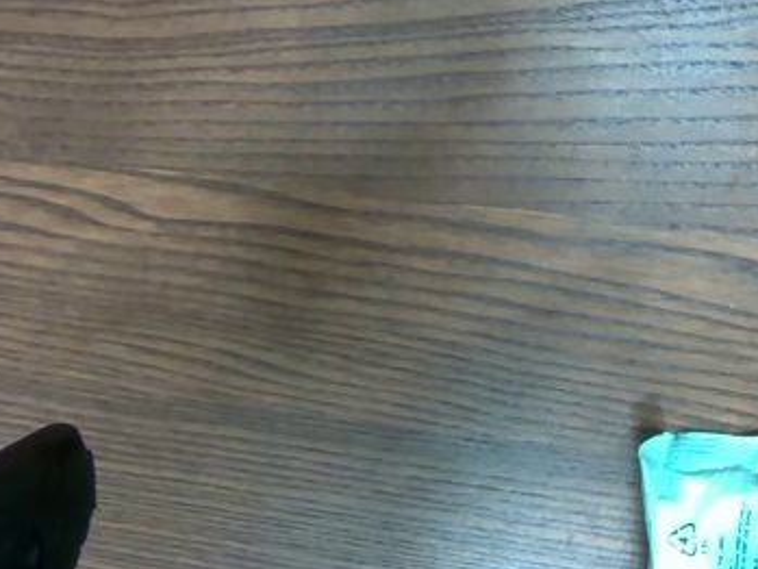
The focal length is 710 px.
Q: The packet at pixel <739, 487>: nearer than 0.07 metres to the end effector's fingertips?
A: Nope
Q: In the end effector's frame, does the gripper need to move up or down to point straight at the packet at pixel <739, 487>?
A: Down
